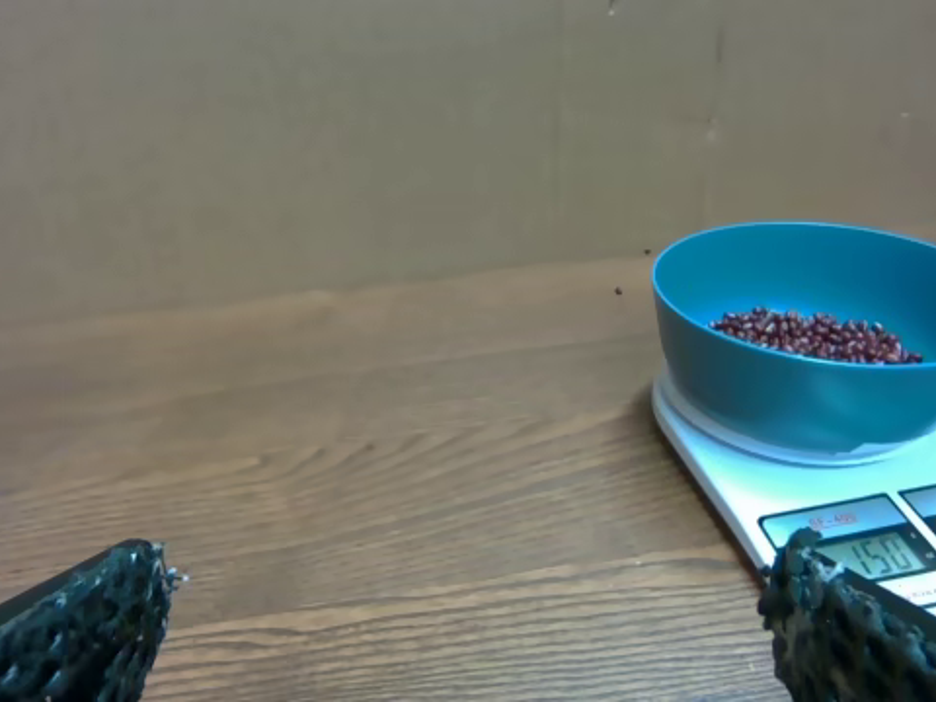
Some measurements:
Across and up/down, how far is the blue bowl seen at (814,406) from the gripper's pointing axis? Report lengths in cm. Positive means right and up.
(+14.6, -6.9)
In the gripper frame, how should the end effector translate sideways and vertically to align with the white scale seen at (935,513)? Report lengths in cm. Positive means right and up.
(+21.2, -12.2)
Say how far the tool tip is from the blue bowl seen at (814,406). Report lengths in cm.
23.1
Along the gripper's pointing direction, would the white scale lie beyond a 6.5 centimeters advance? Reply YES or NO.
YES
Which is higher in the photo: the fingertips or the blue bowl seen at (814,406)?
the blue bowl seen at (814,406)
